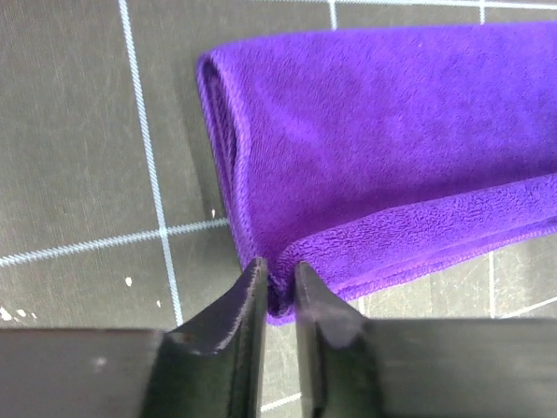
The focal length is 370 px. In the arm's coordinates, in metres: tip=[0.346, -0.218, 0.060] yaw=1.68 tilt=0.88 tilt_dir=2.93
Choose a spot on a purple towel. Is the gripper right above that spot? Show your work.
Purple towel: pixel (384, 156)
Where the gripper would land: (280, 271)
Error right in the image ≈ 0.070 m
Error up in the image ≈ 0.053 m
Image right, in the arm's axes = (cos(yaw), sin(yaw)) = (cos(1.68), sin(1.68)) = (-0.109, 0.994)
Image up, in the arm's axes = (-sin(yaw), cos(yaw)) = (-0.994, -0.109)
Move = error right × image right + error up × image up = 0.070 × (-0.109, 0.994) + 0.053 × (-0.994, -0.109) = (-0.060, 0.064) m
Goal = tip + move = (0.346, -0.218) + (-0.060, 0.064) = (0.286, -0.154) m
Distance to move = √((-0.060)² + 0.064²) = 0.088 m
Lined up (within 0.02 m)? 0.088 ≥ 0.02, so no
